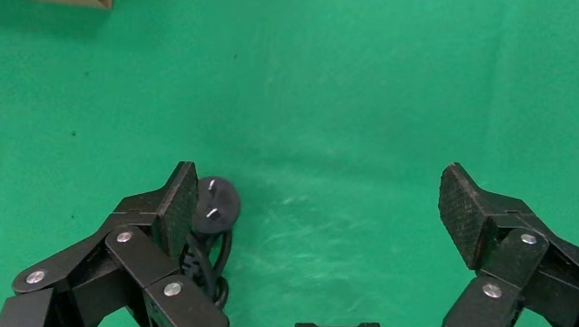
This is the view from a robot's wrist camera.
Q1. Which is closer: the spot at 45,292, the spot at 286,37?
A1. the spot at 45,292

Q2. what's the gap in depth from the spot at 448,211 to the round plug @ 213,208
Round it.
A2. 4in

Q3. How much distance separates the camera from the spot at 373,288? Round it.
A3. 11in

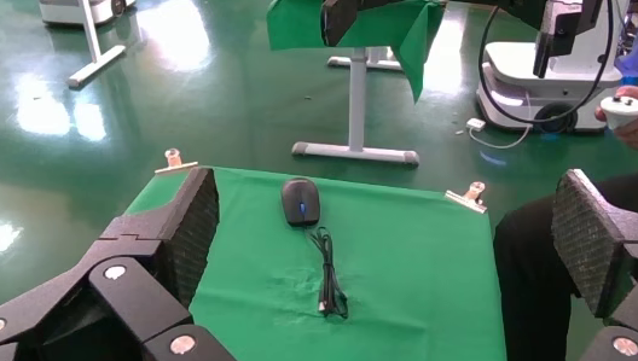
Q4. Which is closer: the spot at 337,133, the mouse @ 301,201?
A4. the mouse @ 301,201

Q5. what's the gap in depth from the spot at 616,163 to the spot at 289,118
Round it.
A5. 13in

Q6. How much distance separates the camera from the spot at 79,198? Round it.
A6. 76in

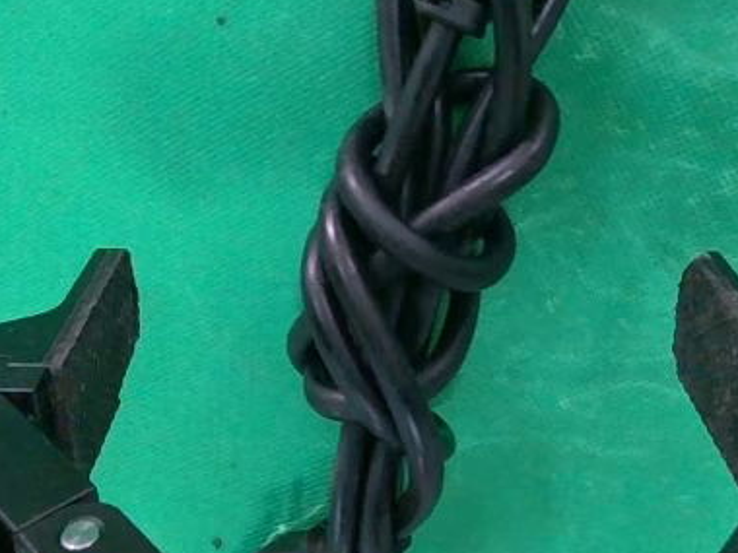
Q7. Which is closer: the spot at 507,72, the spot at 503,406?
A7. the spot at 507,72

Q8. what's the gap in depth from the spot at 626,109 to the spot at 639,517
Round it.
A8. 1in

Q9. How much distance separates the camera from the spot at 566,412? Round it.
A9. 8in

